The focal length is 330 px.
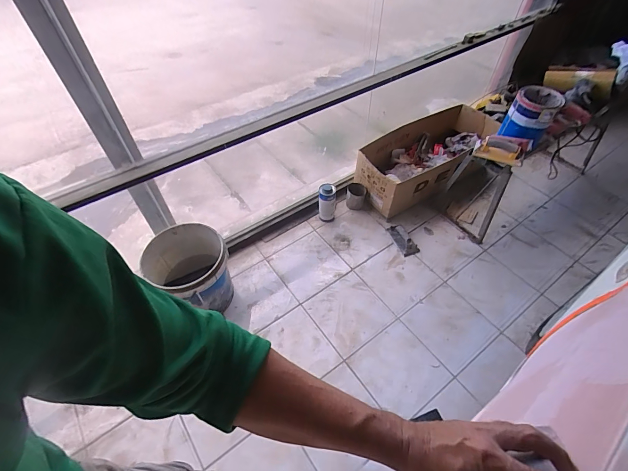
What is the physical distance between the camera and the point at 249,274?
1629mm

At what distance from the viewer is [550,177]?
1937 millimetres

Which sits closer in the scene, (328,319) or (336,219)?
(328,319)

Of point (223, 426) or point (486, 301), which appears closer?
point (223, 426)

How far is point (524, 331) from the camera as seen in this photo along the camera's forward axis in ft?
4.649

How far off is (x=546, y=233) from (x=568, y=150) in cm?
71.8

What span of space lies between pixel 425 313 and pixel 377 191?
25.61 inches

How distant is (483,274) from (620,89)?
1175 millimetres

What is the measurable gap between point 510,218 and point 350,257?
0.910m

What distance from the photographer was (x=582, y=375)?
1.561 feet

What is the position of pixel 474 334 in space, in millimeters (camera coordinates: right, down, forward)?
(676, 418, 1400)

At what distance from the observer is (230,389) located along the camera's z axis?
1.117ft

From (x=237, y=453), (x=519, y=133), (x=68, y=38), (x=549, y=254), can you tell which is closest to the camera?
(x=68, y=38)

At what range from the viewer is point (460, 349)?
1357mm

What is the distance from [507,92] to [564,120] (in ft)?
3.228

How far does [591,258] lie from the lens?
5.413ft

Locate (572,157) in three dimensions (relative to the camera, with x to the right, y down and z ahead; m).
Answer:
(1.638, -0.497, 2.105)

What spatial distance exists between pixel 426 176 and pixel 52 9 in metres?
1.456

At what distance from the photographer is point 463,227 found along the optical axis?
1776 millimetres

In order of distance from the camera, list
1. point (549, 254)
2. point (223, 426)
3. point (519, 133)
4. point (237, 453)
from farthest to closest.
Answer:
point (549, 254), point (519, 133), point (237, 453), point (223, 426)

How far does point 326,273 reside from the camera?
5.275 feet

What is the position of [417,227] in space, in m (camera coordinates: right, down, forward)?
(0.556, -0.042, 1.784)

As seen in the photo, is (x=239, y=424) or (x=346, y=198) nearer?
(x=239, y=424)
